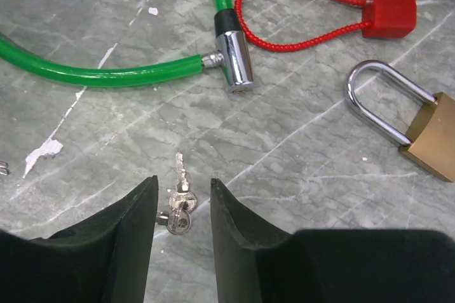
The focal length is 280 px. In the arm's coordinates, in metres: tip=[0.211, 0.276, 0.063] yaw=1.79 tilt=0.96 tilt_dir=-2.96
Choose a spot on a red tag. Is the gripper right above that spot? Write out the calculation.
Red tag: pixel (391, 12)
Where the gripper would land: (181, 180)
Gap right in the picture ≈ 0.159 m
Gap up in the picture ≈ 0.128 m
Picture right, in the arm's axes = (cos(yaw), sin(yaw)) = (cos(1.79), sin(1.79)) = (-0.217, 0.976)
Picture up, in the arm's axes = (-sin(yaw), cos(yaw)) = (-0.976, -0.217)
Move = gap right × picture right + gap up × picture up = 0.159 × (-0.217, 0.976) + 0.128 × (-0.976, -0.217) = (-0.159, 0.127) m
Goal = tip + move = (0.211, 0.276) + (-0.159, 0.127) = (0.052, 0.403) m
Length of the move = √((-0.159)² + 0.127²) = 0.203 m
Lined up (within 0.02 m)? 0.203 ≥ 0.02, so no
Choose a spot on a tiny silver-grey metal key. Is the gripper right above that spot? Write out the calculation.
Tiny silver-grey metal key: pixel (183, 195)
Where the gripper would land: (181, 180)
Gap right in the picture ≈ 0.002 m
Gap up in the picture ≈ -0.011 m
Picture right, in the arm's axes = (cos(yaw), sin(yaw)) = (cos(1.79), sin(1.79)) = (-0.217, 0.976)
Picture up, in the arm's axes = (-sin(yaw), cos(yaw)) = (-0.976, -0.217)
Move = gap right × picture right + gap up × picture up = 0.002 × (-0.217, 0.976) + (-0.011) × (-0.976, -0.217) = (0.010, 0.004) m
Goal = tip + move = (0.211, 0.276) + (0.010, 0.004) = (0.221, 0.280) m
Length of the move = √(0.010² + 0.004²) = 0.011 m
Lined up (within 0.02 m)? 0.011 < 0.02, so yes
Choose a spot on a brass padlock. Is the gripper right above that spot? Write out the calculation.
Brass padlock: pixel (428, 142)
Where the gripper would land: (181, 180)
Gap right in the picture ≈ 0.189 m
Gap up in the picture ≈ 0.030 m
Picture right, in the arm's axes = (cos(yaw), sin(yaw)) = (cos(1.79), sin(1.79)) = (-0.217, 0.976)
Picture up, in the arm's axes = (-sin(yaw), cos(yaw)) = (-0.976, -0.217)
Move = gap right × picture right + gap up × picture up = 0.189 × (-0.217, 0.976) + 0.030 × (-0.976, -0.217) = (-0.070, 0.178) m
Goal = tip + move = (0.211, 0.276) + (-0.070, 0.178) = (0.141, 0.454) m
Length of the move = √((-0.070)² + 0.178²) = 0.191 m
Lined up (within 0.02 m)? 0.191 ≥ 0.02, so no
